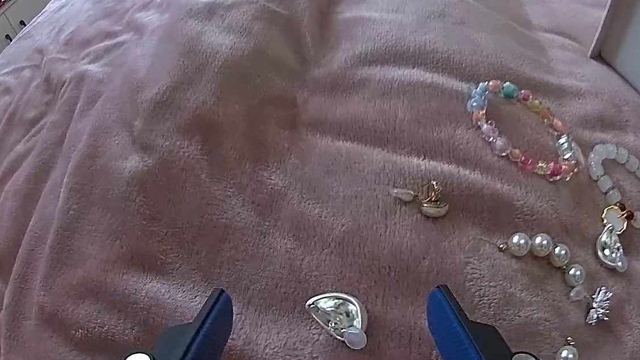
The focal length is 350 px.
Q: To give the silver charm more sideways clearance from the silver shell earring at (338, 316), which way should the silver charm be slid in the image, left or right?
(1) left
(2) right
A: 2
Q: From the camera's view, which way should the silver shell earring at (338, 316) be slid if it is meant to get closer to the silver charm sideways: right or left?
(1) right
(2) left
A: 1
Q: Tapping the crystal stud on its left side as the camera sees it: will that move the crystal stud away from the small gold earring at (429, 199)?
(1) yes
(2) no
A: 1
Q: If this photo were mirrored side-to-side, on which side of centre would the crystal stud be: left or right?
(1) left
(2) right
A: 1
Q: Suppose the picture is rotated 270 degrees counterclockwise. Is the small gold earring at (429, 199) then in the bottom or top half?
(1) bottom
(2) top
A: 1
